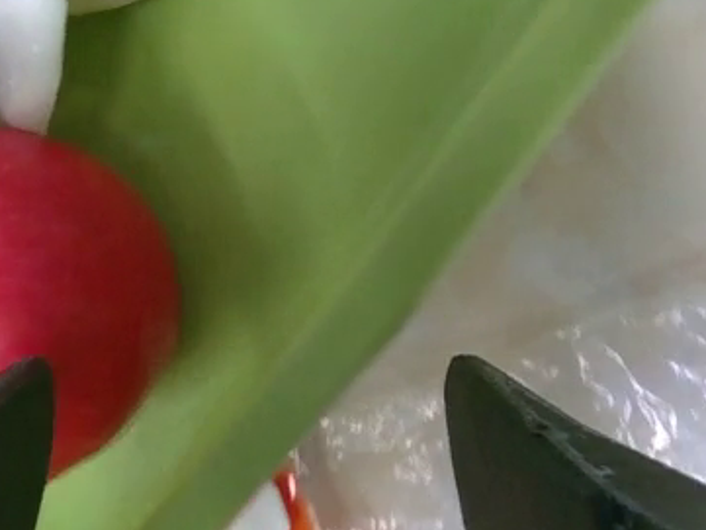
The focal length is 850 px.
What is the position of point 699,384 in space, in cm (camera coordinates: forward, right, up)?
(16.5, 6.4, -2.2)

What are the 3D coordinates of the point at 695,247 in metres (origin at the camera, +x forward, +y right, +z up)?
(0.163, 0.063, 0.003)

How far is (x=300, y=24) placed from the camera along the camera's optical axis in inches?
7.42

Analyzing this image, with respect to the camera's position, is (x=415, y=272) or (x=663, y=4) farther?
(x=663, y=4)

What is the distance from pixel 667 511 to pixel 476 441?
5.1 centimetres

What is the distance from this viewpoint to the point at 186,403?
21.0 cm

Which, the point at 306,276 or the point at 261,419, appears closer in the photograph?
the point at 261,419

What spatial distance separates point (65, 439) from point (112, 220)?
0.043 metres

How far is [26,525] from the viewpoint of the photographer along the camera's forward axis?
0.415 ft

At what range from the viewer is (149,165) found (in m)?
0.207

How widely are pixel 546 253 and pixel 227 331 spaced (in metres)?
0.077

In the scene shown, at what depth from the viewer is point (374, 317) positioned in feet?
0.349

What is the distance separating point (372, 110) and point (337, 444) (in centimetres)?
7.6

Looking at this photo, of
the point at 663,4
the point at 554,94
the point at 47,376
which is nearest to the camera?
the point at 554,94

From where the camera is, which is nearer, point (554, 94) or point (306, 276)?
point (554, 94)

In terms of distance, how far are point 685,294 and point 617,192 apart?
23mm

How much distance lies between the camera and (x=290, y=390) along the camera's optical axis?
0.111 metres

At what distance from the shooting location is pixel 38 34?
16.6 cm

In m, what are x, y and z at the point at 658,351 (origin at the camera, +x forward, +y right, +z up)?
(0.168, 0.058, -0.016)

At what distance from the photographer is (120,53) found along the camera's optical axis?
0.676ft

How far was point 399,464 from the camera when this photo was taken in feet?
0.623

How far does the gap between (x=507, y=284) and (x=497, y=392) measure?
0.052 meters

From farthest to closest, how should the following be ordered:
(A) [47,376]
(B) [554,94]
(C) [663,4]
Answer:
(C) [663,4] > (A) [47,376] > (B) [554,94]
